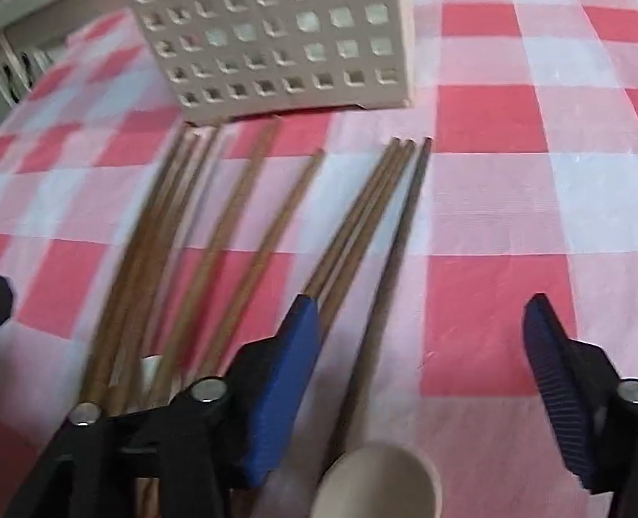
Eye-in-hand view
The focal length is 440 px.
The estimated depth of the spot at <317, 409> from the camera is 15.1 cm.
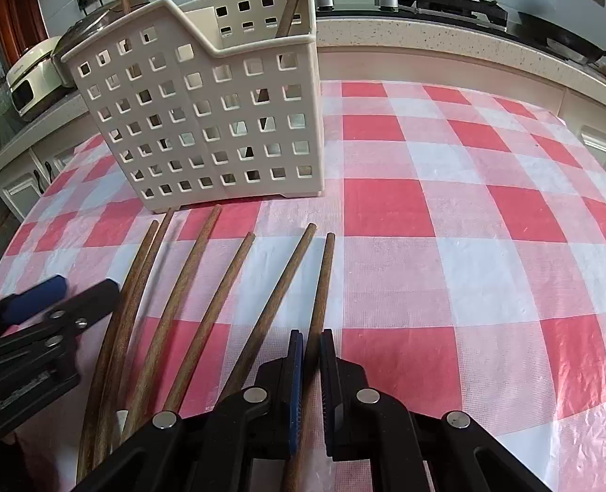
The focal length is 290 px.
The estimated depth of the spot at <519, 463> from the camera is 3.9 cm.
